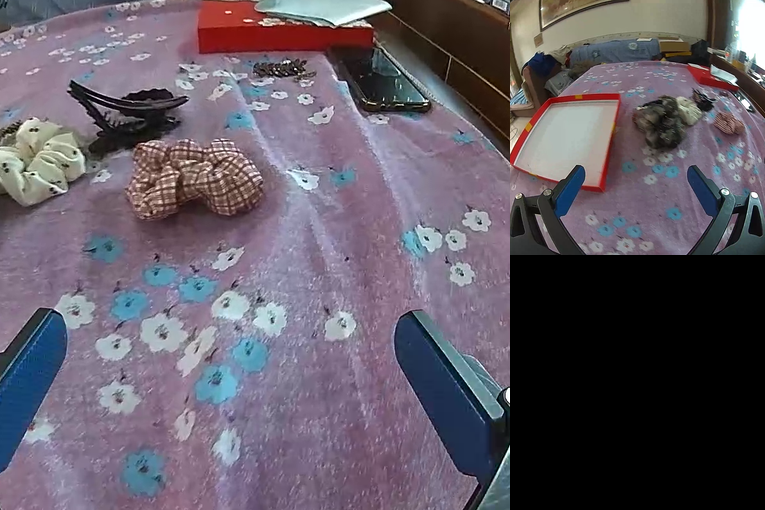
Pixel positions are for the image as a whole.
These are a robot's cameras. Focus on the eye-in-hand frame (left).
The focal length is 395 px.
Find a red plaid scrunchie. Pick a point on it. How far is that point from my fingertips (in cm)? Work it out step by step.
Where the fingertips would meet: pixel (235, 305), depth ≈ 12.9 cm
Red plaid scrunchie: pixel (197, 179), depth ≈ 24.7 cm
Ahead = object depth − fingertip depth = 24.7 − 12.9 = 11.8 cm
Right of the fingertips ≈ -2.3 cm
Down from the fingertips ≈ -4.8 cm
Straight-line distance = √(ahead² + right² + down²) = √(11.8² + (-2.3)² + (-4.8)²) = 12.9 cm
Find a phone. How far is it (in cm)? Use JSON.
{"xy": [386, 85], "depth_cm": 39.3}
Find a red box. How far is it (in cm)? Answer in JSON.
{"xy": [271, 34], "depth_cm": 47.1}
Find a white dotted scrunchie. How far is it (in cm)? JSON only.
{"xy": [38, 163], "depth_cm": 27.9}
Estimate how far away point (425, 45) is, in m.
0.65
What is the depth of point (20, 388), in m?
0.07
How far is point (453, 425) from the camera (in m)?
0.07
